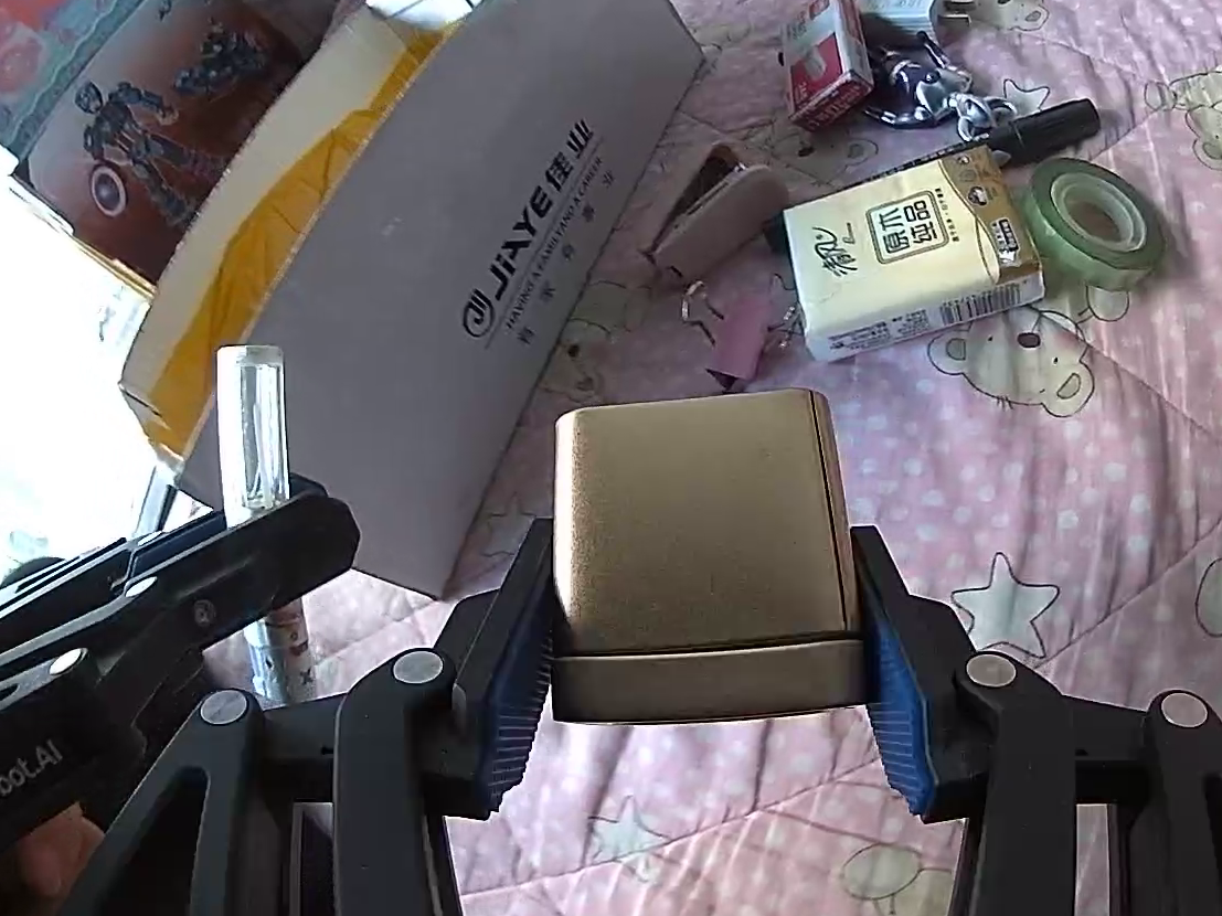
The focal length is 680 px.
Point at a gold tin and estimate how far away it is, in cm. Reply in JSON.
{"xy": [698, 519], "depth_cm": 10.1}
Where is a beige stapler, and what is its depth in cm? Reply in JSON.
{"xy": [715, 223], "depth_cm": 25.7}
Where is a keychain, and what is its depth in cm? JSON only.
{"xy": [925, 88], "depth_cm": 24.2}
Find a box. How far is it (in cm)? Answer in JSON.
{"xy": [482, 232], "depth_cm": 24.1}
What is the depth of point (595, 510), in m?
0.103
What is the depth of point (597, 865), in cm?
16.5
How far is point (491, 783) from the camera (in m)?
0.066
